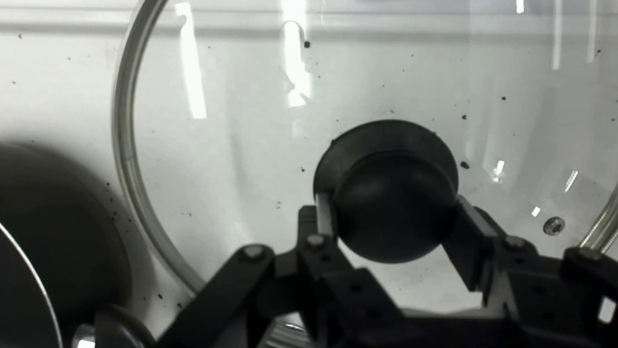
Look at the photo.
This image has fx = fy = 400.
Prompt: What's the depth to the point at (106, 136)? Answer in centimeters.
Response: Roughly 34 cm.

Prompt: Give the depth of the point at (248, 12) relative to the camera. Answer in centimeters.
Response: Roughly 30 cm.

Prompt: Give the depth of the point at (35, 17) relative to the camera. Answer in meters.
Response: Roughly 0.33 m.

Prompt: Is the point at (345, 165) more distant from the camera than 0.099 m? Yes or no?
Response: Yes.

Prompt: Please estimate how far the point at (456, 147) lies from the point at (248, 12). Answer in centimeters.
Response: Roughly 18 cm.

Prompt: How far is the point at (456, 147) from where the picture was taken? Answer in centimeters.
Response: Roughly 29 cm.

